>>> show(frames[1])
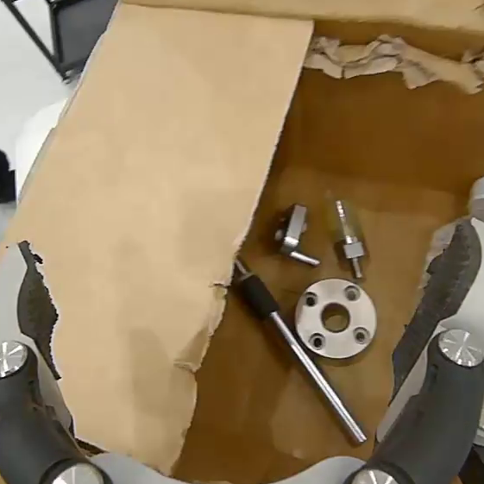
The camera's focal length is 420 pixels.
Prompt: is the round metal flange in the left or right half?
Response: Right

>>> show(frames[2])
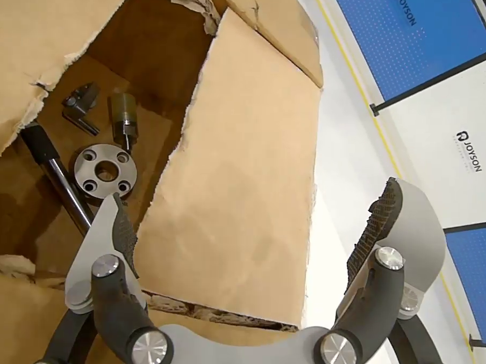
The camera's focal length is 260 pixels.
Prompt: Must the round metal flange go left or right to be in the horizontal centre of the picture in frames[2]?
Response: Right

